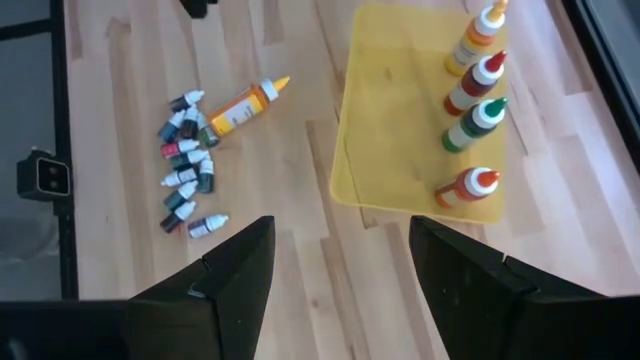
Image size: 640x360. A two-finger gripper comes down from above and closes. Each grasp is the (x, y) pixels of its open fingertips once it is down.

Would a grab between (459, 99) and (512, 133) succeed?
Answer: Yes

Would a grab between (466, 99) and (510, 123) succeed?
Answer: Yes

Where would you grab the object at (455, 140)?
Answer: [[459, 101], [511, 132]]

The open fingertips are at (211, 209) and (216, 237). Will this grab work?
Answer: Yes

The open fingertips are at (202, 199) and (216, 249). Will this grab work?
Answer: Yes

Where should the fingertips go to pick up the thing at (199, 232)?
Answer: [[204, 208], [216, 239]]

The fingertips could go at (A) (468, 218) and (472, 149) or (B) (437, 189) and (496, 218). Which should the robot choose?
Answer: A

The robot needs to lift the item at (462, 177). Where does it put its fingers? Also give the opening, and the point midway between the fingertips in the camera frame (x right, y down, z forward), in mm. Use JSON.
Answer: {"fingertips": [[437, 175], [510, 198]], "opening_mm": 77, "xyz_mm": [161, 10, 333]}

